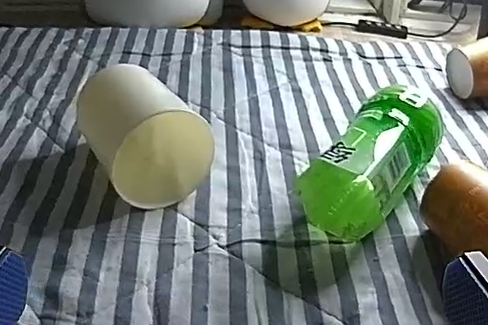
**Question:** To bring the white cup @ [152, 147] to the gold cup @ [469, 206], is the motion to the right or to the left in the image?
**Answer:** right

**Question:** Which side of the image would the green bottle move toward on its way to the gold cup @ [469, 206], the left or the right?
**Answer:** right

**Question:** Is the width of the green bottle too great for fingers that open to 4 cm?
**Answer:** yes

